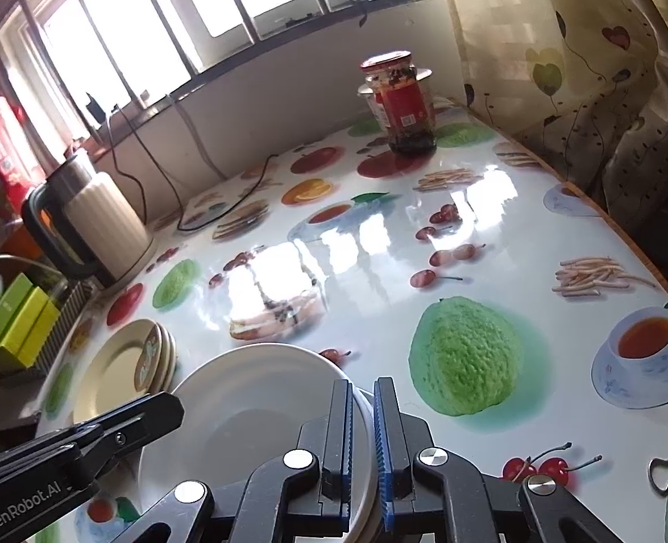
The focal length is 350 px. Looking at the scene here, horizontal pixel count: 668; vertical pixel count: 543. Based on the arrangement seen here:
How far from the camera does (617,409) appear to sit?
5.32 inches

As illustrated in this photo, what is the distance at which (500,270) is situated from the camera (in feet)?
0.797

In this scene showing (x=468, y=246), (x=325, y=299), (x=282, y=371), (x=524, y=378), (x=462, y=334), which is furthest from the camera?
(x=325, y=299)

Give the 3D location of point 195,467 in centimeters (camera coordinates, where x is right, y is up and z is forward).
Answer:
(-7.4, -9.9, 15.0)

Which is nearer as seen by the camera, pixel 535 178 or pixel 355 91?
pixel 535 178

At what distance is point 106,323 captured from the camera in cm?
45.8

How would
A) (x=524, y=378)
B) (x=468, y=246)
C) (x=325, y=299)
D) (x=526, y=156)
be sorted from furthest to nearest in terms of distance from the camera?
1. (x=526, y=156)
2. (x=325, y=299)
3. (x=468, y=246)
4. (x=524, y=378)

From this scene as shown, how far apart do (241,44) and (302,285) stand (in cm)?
57.8

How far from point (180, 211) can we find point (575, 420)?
724 millimetres

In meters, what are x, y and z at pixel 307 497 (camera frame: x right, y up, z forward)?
(-0.007, -0.051, 0.067)

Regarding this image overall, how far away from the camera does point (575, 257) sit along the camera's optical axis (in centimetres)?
21.9

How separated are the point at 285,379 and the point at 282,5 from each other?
71.4 centimetres

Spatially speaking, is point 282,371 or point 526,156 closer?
point 282,371

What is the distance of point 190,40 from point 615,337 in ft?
2.708

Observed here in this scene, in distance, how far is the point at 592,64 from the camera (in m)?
0.347

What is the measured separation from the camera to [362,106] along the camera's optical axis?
2.028ft

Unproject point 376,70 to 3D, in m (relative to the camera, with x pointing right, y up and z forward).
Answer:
(0.047, 0.242, 0.369)

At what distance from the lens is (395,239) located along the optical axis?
1.054ft

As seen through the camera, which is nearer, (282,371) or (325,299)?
(282,371)

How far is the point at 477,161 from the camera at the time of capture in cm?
36.8

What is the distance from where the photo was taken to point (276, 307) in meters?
0.317

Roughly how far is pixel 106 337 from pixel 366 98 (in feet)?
1.689

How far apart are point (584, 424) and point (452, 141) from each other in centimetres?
38.7
